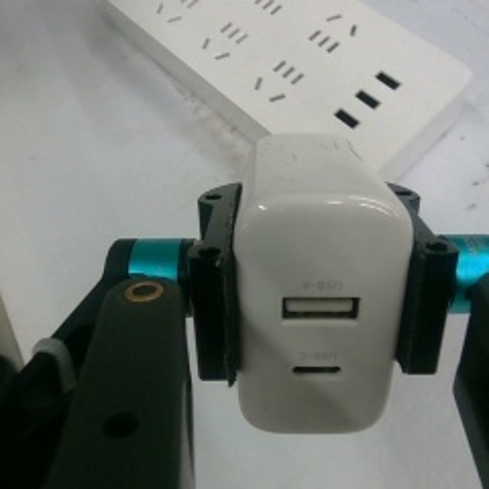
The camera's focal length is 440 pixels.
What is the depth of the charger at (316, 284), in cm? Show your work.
True size ≈ 3.2 cm
Endpoints: (237, 275), (405, 296)
Apparent size = √((405 - 237)² + (296 - 275)²) = 169 px
Depth = focal length × true size / apparent size = 440 × 3.2 / 169 = 8.3 cm
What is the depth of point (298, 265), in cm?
8.0
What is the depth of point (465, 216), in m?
0.21
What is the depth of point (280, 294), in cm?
8.3
